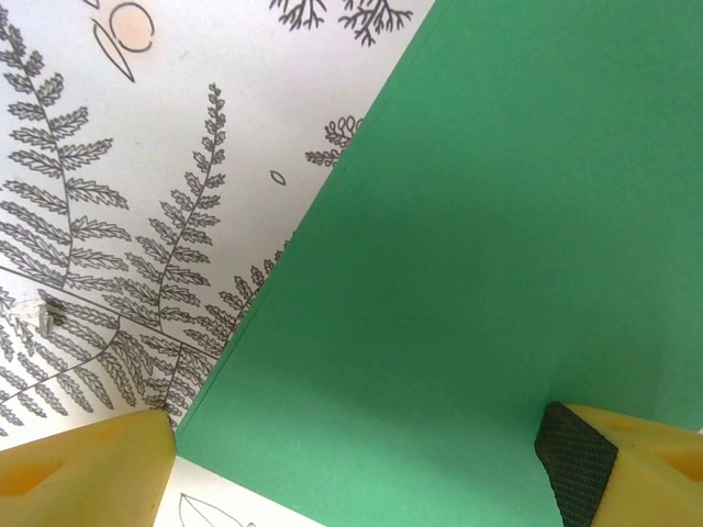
Camera distance of the green paper at <471, 219>? [cm] No need to be exact.
Approximately 8 cm.
Find the distance between point <218, 222> and the camera. [cm] No need to be exact.
Roughly 8 cm from the viewpoint.
is point <631, 491> further away than 4 cm from cam
True or false?
true
